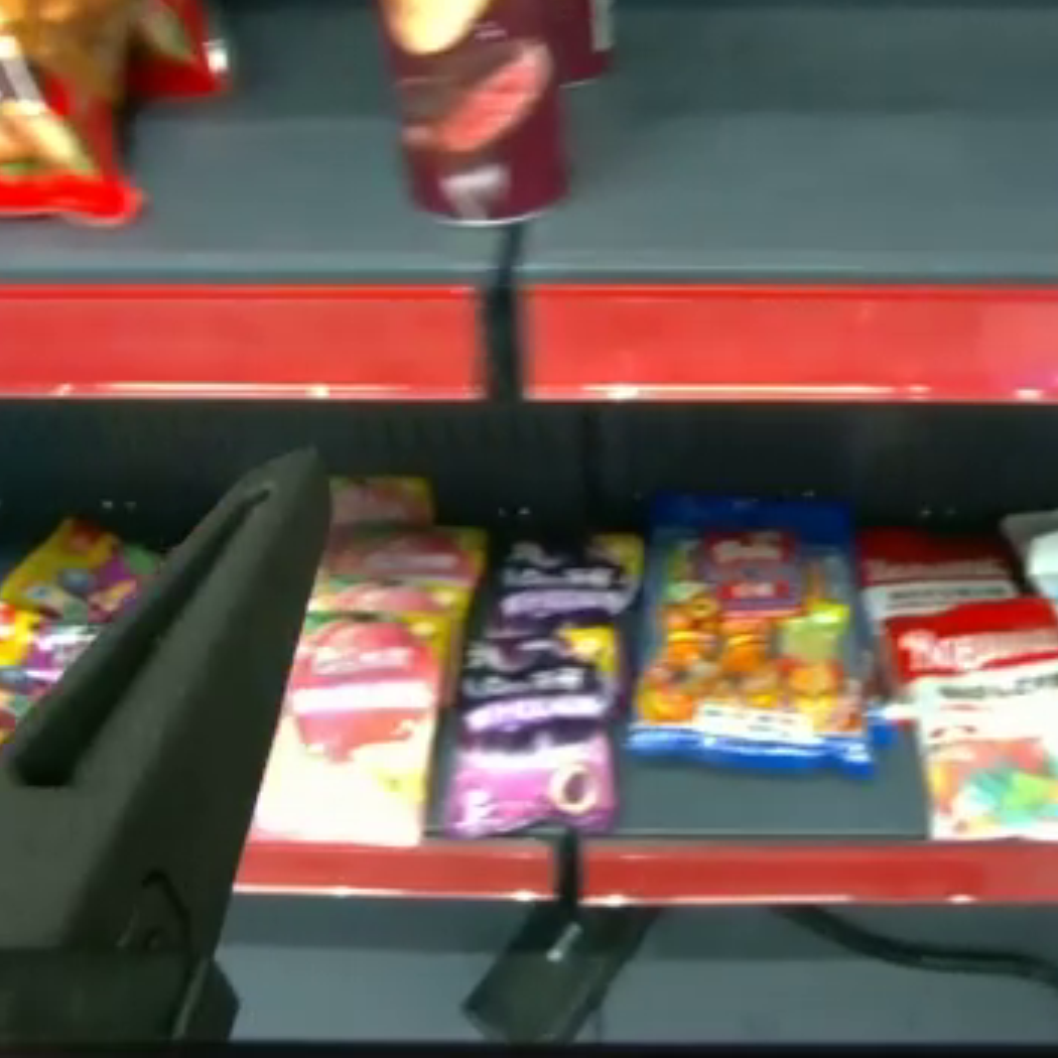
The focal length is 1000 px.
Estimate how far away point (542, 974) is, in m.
0.92
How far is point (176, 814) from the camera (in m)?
0.08
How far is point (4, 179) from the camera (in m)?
0.38
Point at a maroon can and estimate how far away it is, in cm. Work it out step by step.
Location: (467, 16)
Edge pixels: (401, 99), (558, 87)
Span in the image = sqrt((558 - 401)**2 + (99 - 87)**2) = 157 px
Real span ~ 5.5 cm
Distance = focal length * real span / span in the image = 1000 * 5.5 / 157 = 35.0 cm
